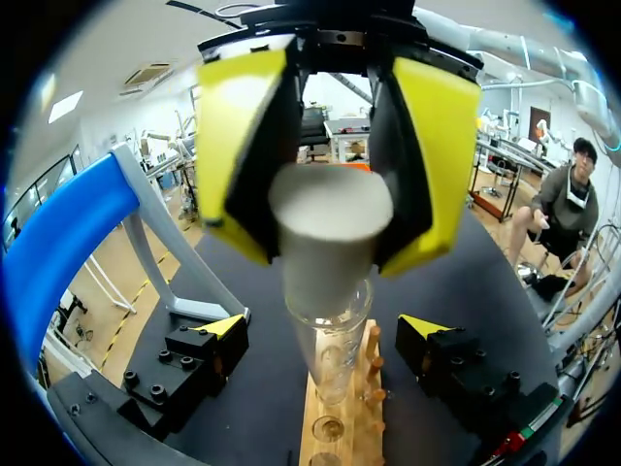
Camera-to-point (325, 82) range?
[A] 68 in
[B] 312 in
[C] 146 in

C

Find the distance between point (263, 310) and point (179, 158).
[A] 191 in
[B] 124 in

B

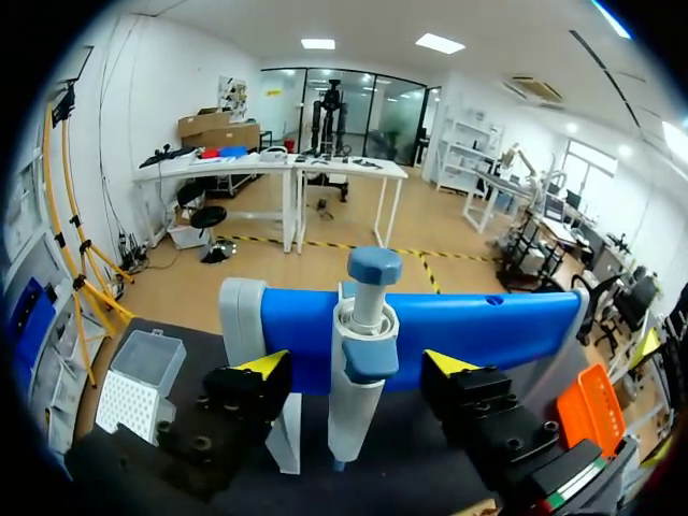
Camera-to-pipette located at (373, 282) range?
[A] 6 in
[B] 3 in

B

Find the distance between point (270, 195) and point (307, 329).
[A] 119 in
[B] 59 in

A

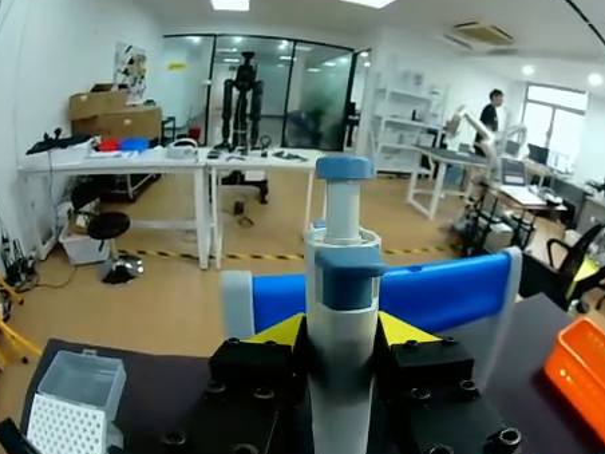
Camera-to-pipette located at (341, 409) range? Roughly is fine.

3 in

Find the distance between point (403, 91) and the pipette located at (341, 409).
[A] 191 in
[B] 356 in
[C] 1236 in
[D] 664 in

A

